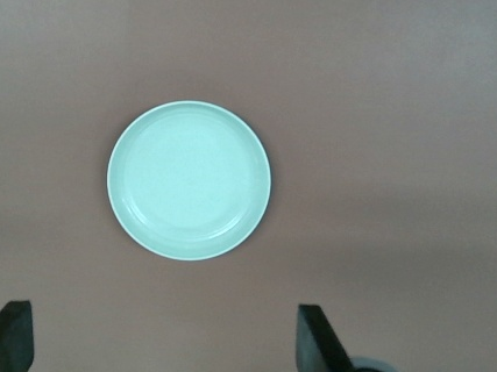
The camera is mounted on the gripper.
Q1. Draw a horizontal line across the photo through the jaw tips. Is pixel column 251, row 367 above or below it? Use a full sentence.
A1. In the photo, pixel column 251, row 367 is below the jaw tips.

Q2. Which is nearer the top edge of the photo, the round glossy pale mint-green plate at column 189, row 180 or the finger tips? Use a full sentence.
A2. The round glossy pale mint-green plate at column 189, row 180 is closer to the top edge than the finger tips.

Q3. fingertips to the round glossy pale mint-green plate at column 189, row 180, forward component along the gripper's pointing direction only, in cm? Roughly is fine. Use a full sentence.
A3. The axial distance from the jaws to the round glossy pale mint-green plate at column 189, row 180 is 40 centimetres.

